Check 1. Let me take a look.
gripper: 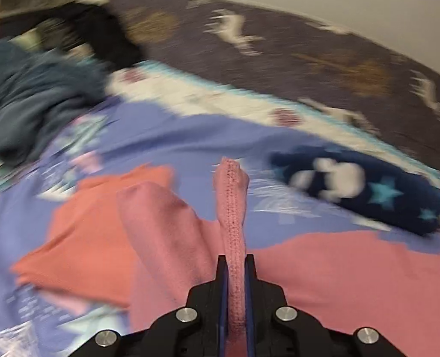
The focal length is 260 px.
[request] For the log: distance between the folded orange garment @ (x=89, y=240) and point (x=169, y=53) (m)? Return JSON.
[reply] {"answer_m": 0.894}
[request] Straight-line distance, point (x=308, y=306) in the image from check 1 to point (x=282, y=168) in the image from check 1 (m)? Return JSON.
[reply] {"answer_m": 0.322}
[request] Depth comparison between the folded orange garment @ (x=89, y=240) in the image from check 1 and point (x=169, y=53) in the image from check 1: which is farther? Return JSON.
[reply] {"answer": "point (x=169, y=53) in the image from check 1"}
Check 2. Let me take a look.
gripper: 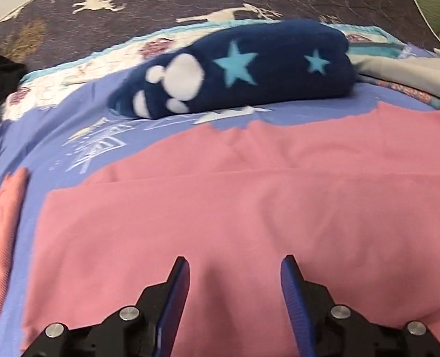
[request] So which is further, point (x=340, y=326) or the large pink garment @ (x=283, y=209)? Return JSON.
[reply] {"answer": "large pink garment @ (x=283, y=209)"}
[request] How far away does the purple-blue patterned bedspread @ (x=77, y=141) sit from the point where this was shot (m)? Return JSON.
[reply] {"answer_m": 0.365}
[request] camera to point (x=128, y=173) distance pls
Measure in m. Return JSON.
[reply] {"answer_m": 0.217}
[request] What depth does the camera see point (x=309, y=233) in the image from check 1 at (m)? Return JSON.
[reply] {"answer_m": 0.323}
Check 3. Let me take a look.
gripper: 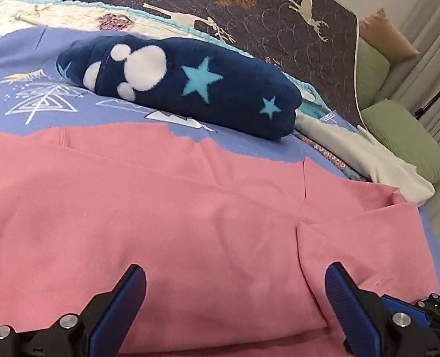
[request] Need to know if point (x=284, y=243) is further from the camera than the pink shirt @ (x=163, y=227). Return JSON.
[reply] {"answer": true}
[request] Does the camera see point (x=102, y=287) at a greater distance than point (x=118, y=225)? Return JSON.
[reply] {"answer": false}
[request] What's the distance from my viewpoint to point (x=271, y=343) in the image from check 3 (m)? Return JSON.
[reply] {"answer_m": 0.141}
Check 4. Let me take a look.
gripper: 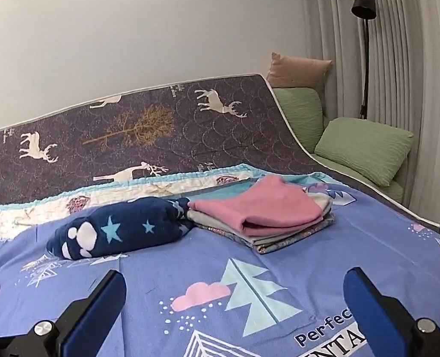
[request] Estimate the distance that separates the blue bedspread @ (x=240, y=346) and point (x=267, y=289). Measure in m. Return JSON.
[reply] {"answer_m": 0.113}
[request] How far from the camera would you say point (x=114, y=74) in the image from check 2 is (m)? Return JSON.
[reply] {"answer_m": 0.572}
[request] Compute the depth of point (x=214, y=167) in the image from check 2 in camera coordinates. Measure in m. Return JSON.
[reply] {"answer_m": 0.201}
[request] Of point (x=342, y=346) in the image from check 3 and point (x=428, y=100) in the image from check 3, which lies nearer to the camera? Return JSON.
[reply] {"answer": "point (x=342, y=346) in the image from check 3"}
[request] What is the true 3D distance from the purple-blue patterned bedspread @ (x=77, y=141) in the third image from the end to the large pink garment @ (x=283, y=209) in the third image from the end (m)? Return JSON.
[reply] {"answer_m": 0.341}
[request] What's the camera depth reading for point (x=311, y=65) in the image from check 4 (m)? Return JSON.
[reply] {"answer_m": 1.459}
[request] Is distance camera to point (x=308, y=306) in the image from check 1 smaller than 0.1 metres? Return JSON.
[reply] {"answer": false}
